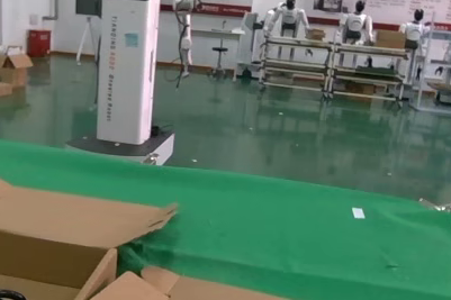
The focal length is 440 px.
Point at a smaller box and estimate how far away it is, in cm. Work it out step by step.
Pixel: (387, 39)
Endpoints: (376, 38), (405, 41)
Apparent size = √((405 − 376)² + (41 − 38)²) = 29 px
Real size ≈ 36.2 cm
Depth = focal length × real size / apparent size = 440 × 36.2 / 29 = 549.2 cm
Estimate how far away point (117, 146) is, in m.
2.604
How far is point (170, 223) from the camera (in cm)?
61.9
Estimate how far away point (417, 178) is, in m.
3.316
